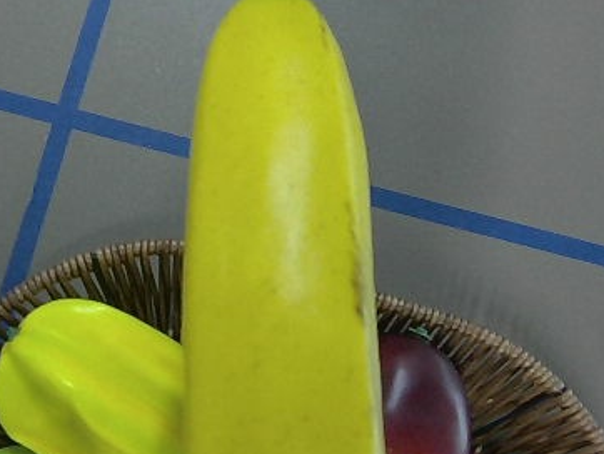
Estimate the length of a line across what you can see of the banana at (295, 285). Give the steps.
Physical size ≈ 3.3 cm
Edges: (183, 291), (373, 282)
Size in pixels = √((373 - 183)² + (291 - 282)²) = 190 px
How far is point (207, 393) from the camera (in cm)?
12.7
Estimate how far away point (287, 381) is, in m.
0.121
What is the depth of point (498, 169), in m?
0.402
